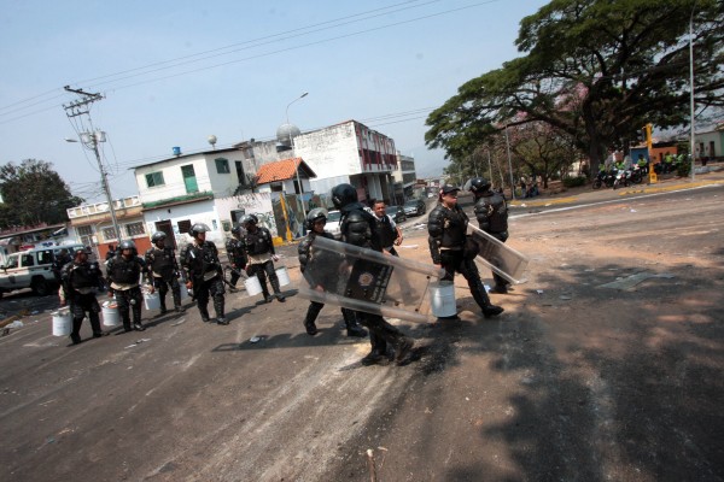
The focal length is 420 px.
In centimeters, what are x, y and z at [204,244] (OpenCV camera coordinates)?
(-273, 5, 726)

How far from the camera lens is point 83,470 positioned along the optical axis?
325 centimetres

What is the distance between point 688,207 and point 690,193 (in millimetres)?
4847

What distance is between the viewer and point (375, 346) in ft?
14.5

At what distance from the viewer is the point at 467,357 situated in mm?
4113

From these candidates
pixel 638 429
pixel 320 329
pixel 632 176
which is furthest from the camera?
pixel 632 176

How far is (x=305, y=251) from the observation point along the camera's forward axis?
14.8 ft

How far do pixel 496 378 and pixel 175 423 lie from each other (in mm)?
2904

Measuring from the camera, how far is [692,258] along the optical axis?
21.4 ft

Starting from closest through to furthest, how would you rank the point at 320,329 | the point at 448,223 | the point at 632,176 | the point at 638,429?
the point at 638,429 < the point at 448,223 < the point at 320,329 < the point at 632,176

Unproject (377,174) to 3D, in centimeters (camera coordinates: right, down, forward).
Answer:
(177, -787, 4919)

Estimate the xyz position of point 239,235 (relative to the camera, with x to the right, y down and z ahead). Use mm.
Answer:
(-2888, -128, 9867)

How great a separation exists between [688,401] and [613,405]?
473 mm

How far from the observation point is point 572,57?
26.5m

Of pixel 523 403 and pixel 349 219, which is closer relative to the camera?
pixel 523 403

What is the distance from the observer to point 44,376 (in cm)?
598

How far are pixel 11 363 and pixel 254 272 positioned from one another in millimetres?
4246

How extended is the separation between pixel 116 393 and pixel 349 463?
3400 millimetres

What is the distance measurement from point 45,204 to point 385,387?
66.7m

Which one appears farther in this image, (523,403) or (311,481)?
(523,403)

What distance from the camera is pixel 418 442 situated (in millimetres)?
2902

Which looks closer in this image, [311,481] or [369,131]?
[311,481]

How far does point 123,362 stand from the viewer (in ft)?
19.8
